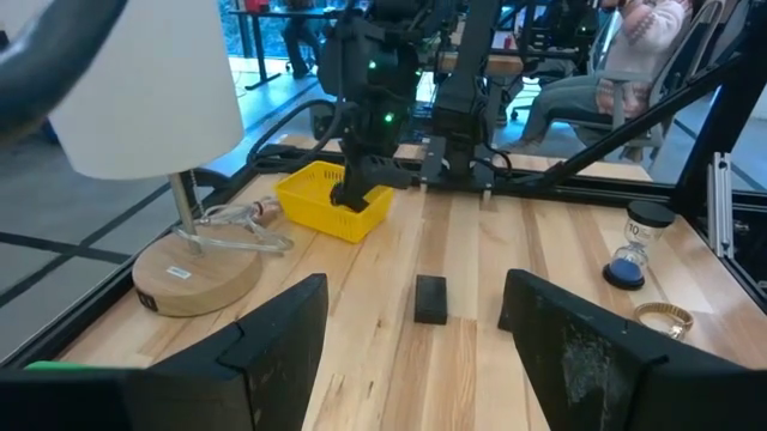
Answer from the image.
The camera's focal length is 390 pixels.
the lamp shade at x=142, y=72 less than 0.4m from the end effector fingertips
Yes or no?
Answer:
Yes.
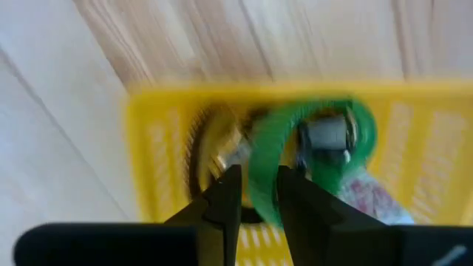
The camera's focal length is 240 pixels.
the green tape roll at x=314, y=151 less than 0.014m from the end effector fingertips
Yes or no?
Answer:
No.
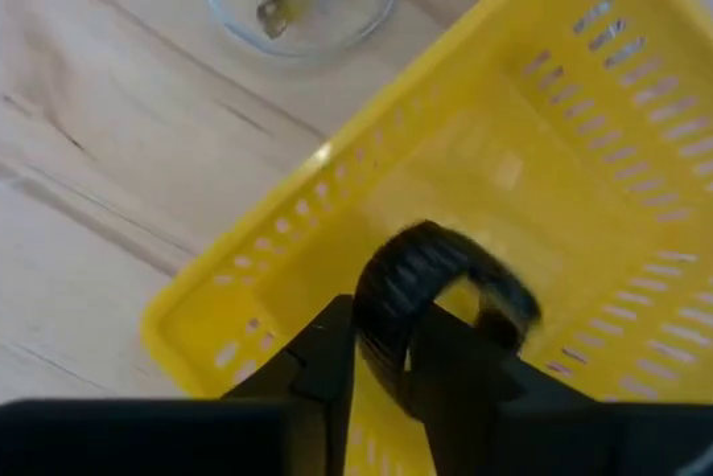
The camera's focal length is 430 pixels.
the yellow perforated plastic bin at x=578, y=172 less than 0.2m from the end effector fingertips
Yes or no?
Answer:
Yes.
